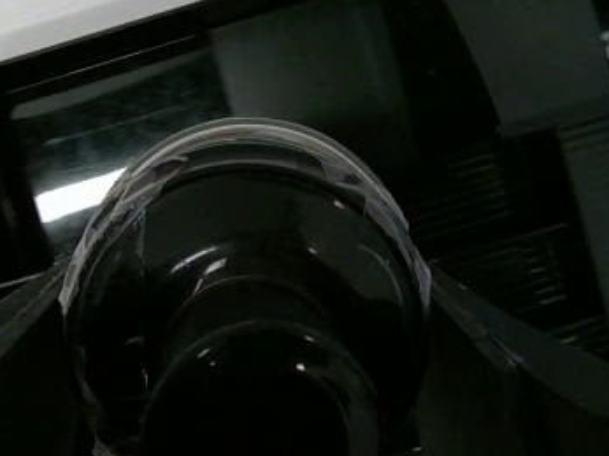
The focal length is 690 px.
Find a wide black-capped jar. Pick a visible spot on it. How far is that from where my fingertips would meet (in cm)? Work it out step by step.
Where the fingertips would meet: pixel (244, 274), depth ≈ 14.9 cm
Wide black-capped jar: pixel (244, 299), depth ≈ 8.8 cm
Ahead = object depth - fingertip depth = 8.8 - 14.9 = -6.1 cm
Right of the fingertips ≈ 0.0 cm
Down from the fingertips ≈ -0.5 cm
Total distance = sqrt(ahead^2 + right^2 + down^2) = sqrt((-6.1)^2 + 0.0^2 + (-0.5)^2) = 6.1 cm
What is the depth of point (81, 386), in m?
0.107
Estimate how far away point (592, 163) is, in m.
0.317
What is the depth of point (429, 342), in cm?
11.3
